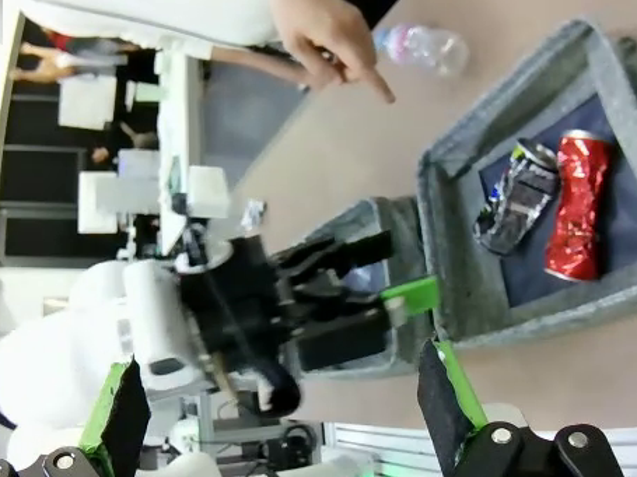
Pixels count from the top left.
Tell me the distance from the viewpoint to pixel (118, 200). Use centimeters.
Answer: about 523.9 centimeters
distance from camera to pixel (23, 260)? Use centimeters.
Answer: about 572.6 centimeters
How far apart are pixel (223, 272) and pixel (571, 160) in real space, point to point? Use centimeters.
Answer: about 30.2 centimeters
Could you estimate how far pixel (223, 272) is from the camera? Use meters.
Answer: about 0.338 meters
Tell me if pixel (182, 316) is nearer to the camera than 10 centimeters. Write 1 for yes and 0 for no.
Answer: 0
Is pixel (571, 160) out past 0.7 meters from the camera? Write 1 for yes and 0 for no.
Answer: 0
